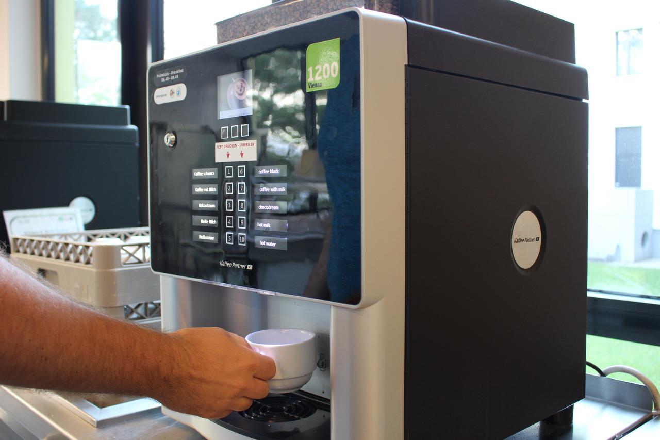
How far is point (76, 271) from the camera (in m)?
0.860
